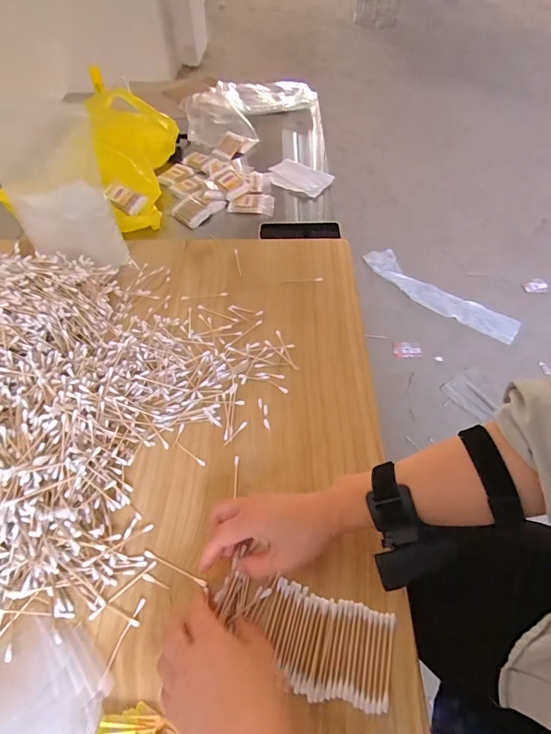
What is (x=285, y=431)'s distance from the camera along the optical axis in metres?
0.48

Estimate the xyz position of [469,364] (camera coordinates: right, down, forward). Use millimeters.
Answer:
(596, -8, 1199)

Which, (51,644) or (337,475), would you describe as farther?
(337,475)

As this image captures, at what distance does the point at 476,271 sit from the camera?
1.49 metres

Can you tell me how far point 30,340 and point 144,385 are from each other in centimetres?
15.6

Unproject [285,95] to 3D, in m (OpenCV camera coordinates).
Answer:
(0.033, -0.877, 1.262)

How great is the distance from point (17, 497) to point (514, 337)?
1378mm

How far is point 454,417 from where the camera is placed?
1.09 m

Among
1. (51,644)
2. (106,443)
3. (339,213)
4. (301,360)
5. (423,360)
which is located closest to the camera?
(51,644)

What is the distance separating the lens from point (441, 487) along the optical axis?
0.31 m

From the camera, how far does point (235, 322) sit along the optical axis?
0.59m

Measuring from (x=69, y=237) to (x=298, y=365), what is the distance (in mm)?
413

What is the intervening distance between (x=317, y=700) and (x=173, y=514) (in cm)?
21.1

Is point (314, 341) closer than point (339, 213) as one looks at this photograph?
Yes

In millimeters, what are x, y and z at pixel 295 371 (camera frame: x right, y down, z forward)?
(28, 6, 532)

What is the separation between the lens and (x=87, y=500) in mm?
408

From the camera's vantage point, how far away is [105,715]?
31.4cm

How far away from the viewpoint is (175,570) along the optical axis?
15.24 inches

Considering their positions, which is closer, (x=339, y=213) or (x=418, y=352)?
(x=418, y=352)

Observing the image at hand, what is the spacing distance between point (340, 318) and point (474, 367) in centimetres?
77.2

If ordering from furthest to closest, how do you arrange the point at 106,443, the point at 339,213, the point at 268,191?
1. the point at 339,213
2. the point at 268,191
3. the point at 106,443

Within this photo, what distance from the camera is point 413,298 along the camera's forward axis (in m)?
1.39

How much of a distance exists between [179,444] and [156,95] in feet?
4.66
